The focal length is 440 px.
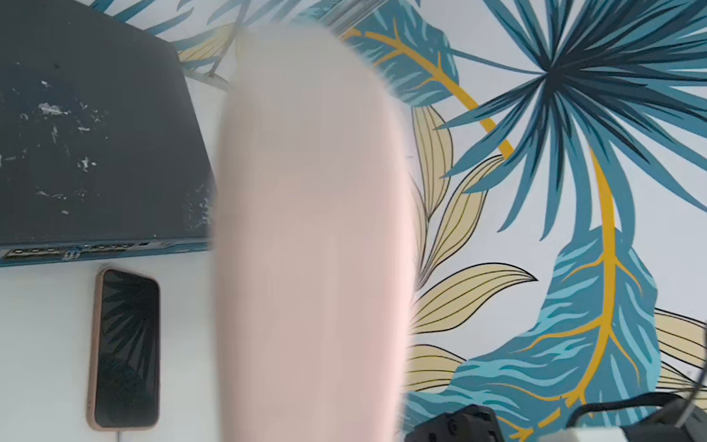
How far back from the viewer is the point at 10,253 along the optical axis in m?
0.328

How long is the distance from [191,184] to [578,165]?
0.520 m

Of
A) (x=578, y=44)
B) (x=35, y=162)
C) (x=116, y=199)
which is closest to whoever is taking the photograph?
(x=35, y=162)

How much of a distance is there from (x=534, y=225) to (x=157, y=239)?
0.519 metres

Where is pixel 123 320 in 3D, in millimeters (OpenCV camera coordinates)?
(-237, 96, 415)

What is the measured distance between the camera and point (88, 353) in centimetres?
37.8

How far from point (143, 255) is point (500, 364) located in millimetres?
533

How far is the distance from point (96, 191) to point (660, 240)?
0.672 m

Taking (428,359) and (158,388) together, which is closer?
(158,388)

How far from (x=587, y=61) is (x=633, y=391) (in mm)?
410

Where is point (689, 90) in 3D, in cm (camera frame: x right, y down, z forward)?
(39.6, -14.7, 60.9)

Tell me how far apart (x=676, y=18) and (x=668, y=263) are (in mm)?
282

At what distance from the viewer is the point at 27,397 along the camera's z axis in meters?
0.319

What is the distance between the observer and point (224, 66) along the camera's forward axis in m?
0.770

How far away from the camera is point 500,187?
2.281 feet

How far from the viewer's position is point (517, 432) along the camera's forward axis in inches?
27.22

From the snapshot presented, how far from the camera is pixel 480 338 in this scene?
0.710 metres

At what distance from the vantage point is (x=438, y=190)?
0.731m

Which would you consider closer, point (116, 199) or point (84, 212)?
point (84, 212)

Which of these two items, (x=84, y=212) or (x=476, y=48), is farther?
(x=476, y=48)

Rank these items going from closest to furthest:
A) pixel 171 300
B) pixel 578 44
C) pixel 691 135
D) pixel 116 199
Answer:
pixel 116 199
pixel 171 300
pixel 691 135
pixel 578 44

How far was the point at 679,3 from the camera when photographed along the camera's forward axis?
2.014ft

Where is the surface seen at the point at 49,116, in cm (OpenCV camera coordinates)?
(-29.9, -9.7, 38.8)
